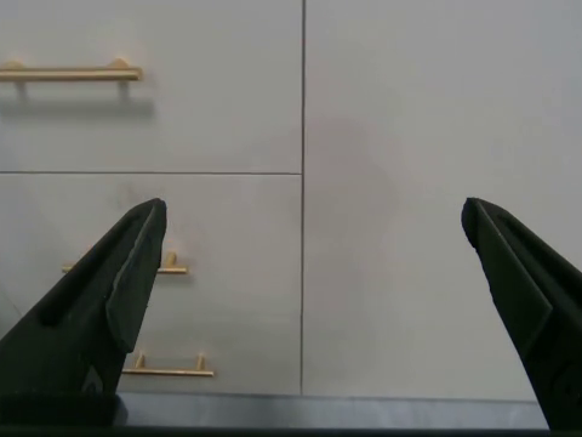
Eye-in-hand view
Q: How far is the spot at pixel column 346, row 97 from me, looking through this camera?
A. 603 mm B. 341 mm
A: B. 341 mm
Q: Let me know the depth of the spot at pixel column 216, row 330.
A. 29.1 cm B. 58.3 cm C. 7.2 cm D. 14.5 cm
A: B. 58.3 cm
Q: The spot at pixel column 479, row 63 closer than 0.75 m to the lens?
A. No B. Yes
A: B. Yes
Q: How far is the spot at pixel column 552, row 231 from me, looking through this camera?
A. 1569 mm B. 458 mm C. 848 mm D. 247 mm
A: B. 458 mm
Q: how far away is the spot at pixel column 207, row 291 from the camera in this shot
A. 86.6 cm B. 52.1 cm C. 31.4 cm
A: B. 52.1 cm
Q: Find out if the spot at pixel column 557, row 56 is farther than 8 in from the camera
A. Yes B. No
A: A. Yes
